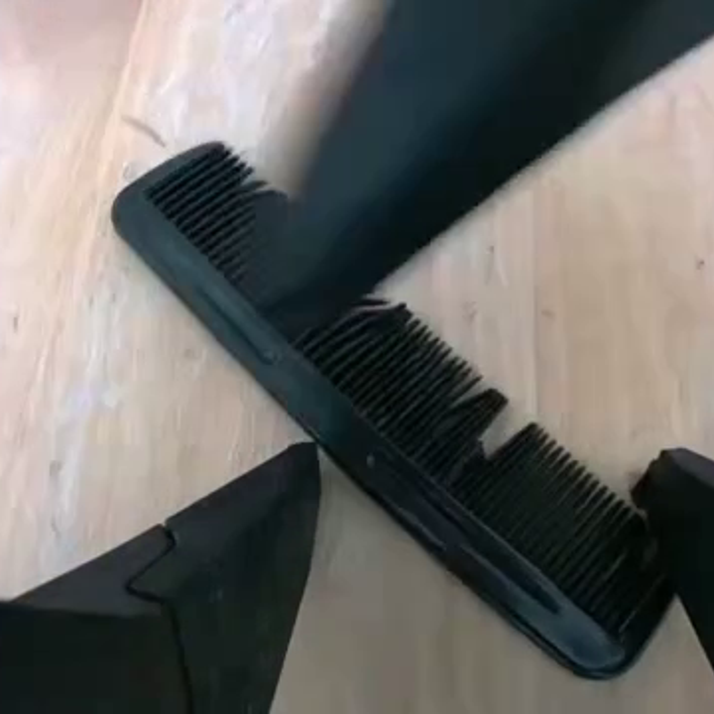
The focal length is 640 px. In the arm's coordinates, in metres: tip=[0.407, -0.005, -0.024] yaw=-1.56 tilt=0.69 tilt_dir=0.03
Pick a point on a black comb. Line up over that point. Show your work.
Black comb: at (373, 397)
Spot straight below the gripper: (480, 468)
Error right in the picture ~ -0.019 m
Error up in the picture ~ 0.012 m
Picture right, in the arm's axes = (cos(yaw), sin(yaw)) = (cos(-1.56), sin(-1.56)) = (0.011, -1.000)
Picture up, in the arm's axes = (-sin(yaw), cos(yaw)) = (1.000, 0.011)
Move = error right * picture right + error up * picture up = -0.019 * (0.011, -1.000) + 0.012 * (1.000, 0.011) = (0.012, 0.019) m
New position = tip + move = (0.407, -0.005) + (0.012, 0.019) = (0.419, 0.014) m
Distance to move = sqrt(0.012**2 + 0.019**2) = 0.022 m
Lined up before moving (within 0.02 m)? 0.022 >= 0.02, so no
